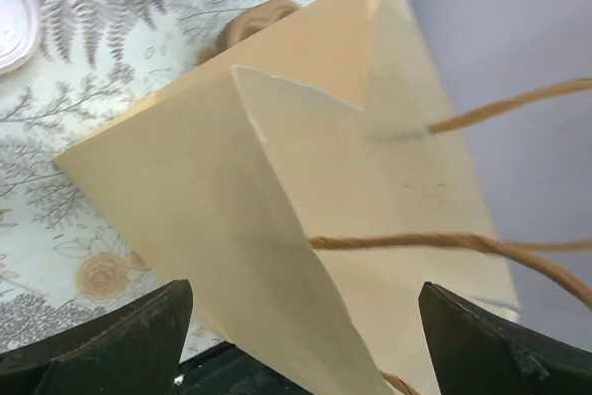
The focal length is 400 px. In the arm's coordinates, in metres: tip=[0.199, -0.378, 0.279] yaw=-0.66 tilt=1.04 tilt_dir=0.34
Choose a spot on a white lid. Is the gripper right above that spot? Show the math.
White lid: at (17, 15)
Going straight down, the gripper lands at: (110, 250)
Offset right in the picture: about -0.061 m
Offset up in the picture: about 0.172 m
Picture right, in the arm's axes = (cos(yaw), sin(yaw)) = (cos(-0.66), sin(-0.66)) = (0.790, -0.613)
Picture up, in the arm's axes = (-sin(yaw), cos(yaw)) = (0.613, 0.790)
Move = offset right * picture right + offset up * picture up = -0.061 * (0.790, -0.613) + 0.172 * (0.613, 0.790) = (0.057, 0.173) m
Goal = tip + move = (0.199, -0.378) + (0.057, 0.173) = (0.256, -0.205) m
Distance to move = sqrt(0.057^2 + 0.173^2) = 0.182 m
Lined up (within 0.02 m)? 0.182 >= 0.02, so no
